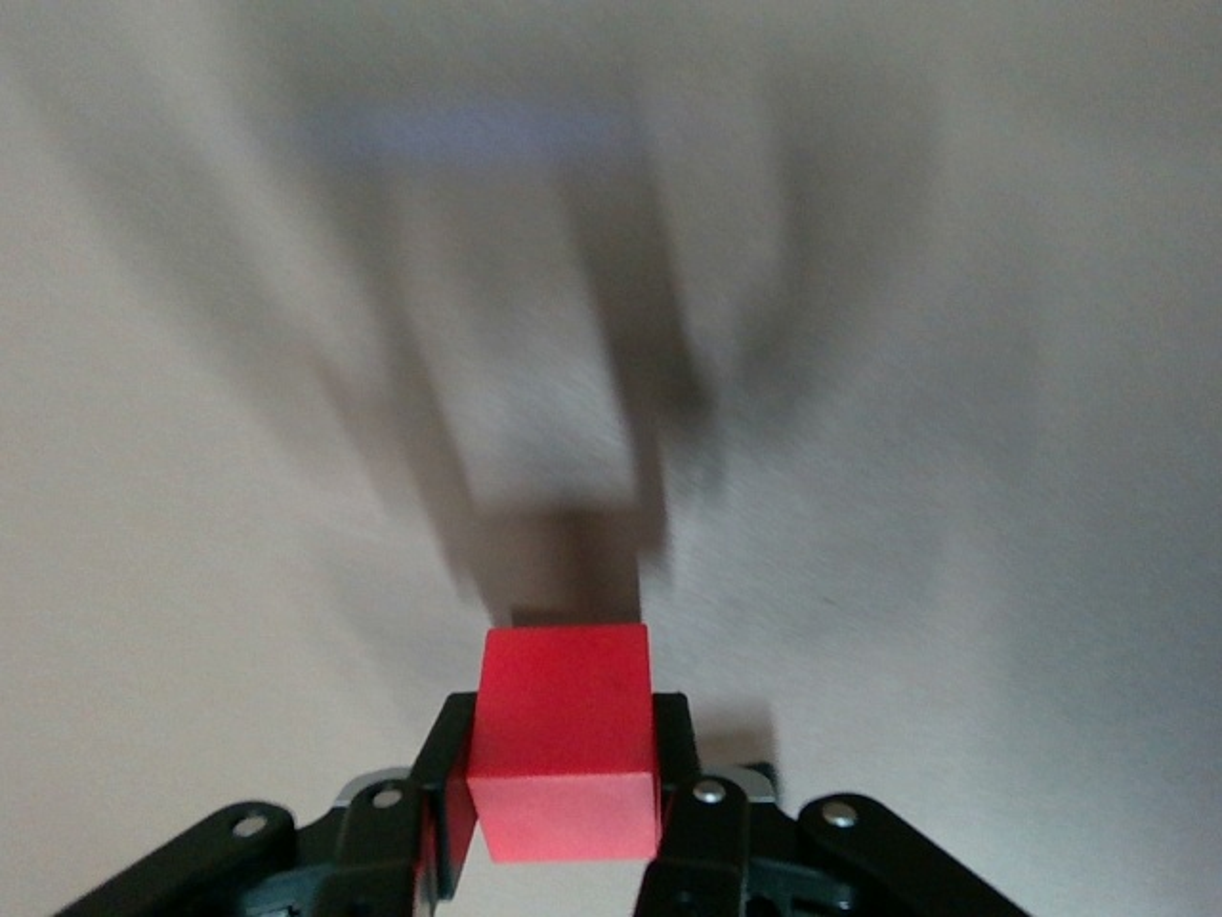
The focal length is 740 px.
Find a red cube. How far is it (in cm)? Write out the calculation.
Location: (562, 772)
Endpoints: (560, 628), (564, 859)
Size in the image = √((564 − 560)² + (859 − 628)²) = 231 px
Actual size ≈ 4.7 cm
Distance = focal length × actual size / size in the image = 740 × 4.7 / 231 = 15.1 cm
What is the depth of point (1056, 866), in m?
0.246
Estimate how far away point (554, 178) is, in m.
0.125
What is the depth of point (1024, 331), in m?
0.143
